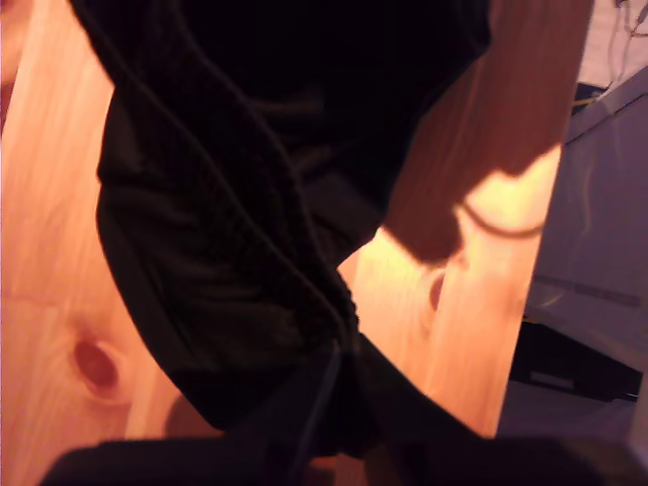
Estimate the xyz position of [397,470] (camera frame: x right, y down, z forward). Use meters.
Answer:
(0.010, 0.036, 0.076)

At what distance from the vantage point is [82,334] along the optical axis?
0.774 feet

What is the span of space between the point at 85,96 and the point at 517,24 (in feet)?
0.735

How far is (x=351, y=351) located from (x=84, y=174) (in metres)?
0.188

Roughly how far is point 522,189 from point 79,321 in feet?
0.781

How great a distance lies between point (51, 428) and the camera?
9.31 inches

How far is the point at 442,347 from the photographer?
0.238 metres

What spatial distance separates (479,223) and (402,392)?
16.1 cm

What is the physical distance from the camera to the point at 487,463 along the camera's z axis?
53mm

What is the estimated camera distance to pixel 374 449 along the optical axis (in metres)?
0.096

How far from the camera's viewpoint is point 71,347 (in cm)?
23.6

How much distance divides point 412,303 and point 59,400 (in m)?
0.189

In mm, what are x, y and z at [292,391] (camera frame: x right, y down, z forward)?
(-9, 29, 96)

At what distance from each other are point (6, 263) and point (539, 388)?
903 millimetres

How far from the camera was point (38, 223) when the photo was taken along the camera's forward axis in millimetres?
235

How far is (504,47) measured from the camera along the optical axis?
237mm

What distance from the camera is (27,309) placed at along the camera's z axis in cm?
23.6

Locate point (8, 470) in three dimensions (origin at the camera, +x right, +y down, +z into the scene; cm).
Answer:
(-17.0, 11.4, 23.7)
